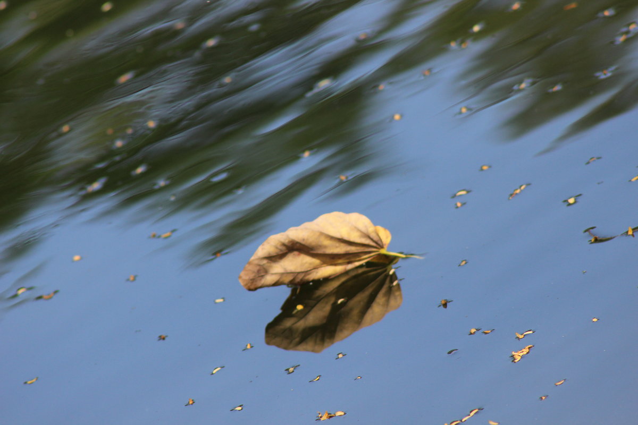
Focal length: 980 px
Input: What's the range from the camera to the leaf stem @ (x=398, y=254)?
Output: About 56.0 centimetres.
